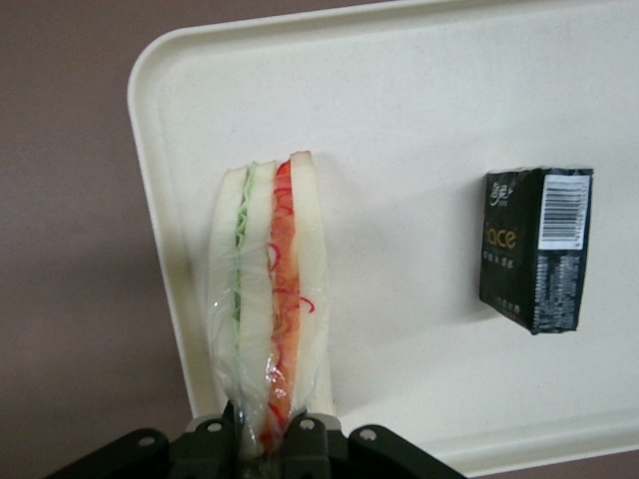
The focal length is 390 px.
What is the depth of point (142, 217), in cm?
21.4
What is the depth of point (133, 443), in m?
0.103
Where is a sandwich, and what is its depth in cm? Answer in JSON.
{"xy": [268, 300], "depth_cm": 14.1}
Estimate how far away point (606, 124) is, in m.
0.220
